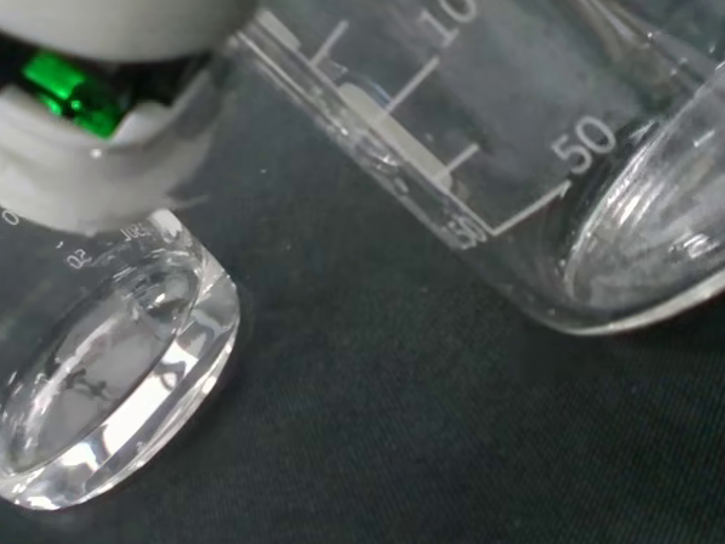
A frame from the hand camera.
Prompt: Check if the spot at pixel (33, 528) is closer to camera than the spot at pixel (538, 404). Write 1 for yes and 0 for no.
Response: 0

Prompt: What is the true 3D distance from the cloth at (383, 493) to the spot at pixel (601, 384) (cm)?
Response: 3.3 centimeters.

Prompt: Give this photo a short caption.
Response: Clear glassware on dark fabric

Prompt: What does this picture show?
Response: Two clear containers with printed markings lie on a dark cloth, with a white and green part of the gripper showing at the upper left.

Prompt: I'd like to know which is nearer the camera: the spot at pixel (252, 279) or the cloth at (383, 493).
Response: The cloth at (383, 493).

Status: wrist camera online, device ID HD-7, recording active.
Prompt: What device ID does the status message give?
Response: HD-7

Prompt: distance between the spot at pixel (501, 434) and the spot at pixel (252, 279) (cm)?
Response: 9.0 centimeters.

